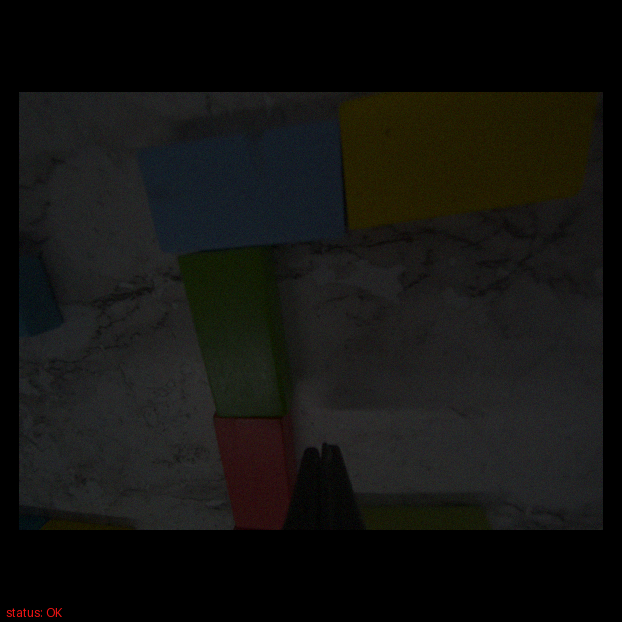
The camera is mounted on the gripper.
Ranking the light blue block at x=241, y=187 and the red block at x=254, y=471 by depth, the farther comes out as the red block.
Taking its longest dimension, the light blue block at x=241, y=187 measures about 6 cm.
